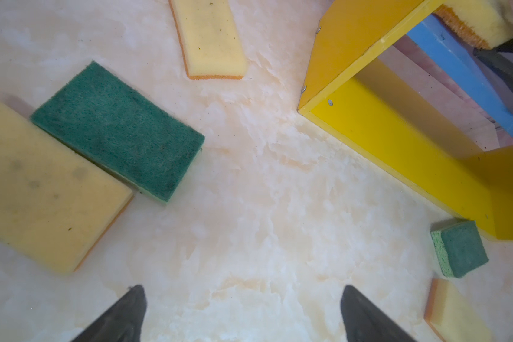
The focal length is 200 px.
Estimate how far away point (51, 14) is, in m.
0.191
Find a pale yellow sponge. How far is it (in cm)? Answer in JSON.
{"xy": [213, 54], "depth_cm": 22.9}
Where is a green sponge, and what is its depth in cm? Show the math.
Location: (98, 116)
Edges: (95, 163), (142, 95)
Span in pixels = √((142 - 95)² + (163 - 95)²) = 83 px
Actual span ≈ 6.9 cm
Distance = focal length × actual span / span in pixels = 200 × 6.9 / 83 = 16.6 cm
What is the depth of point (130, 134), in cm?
17.6
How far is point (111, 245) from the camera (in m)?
0.169
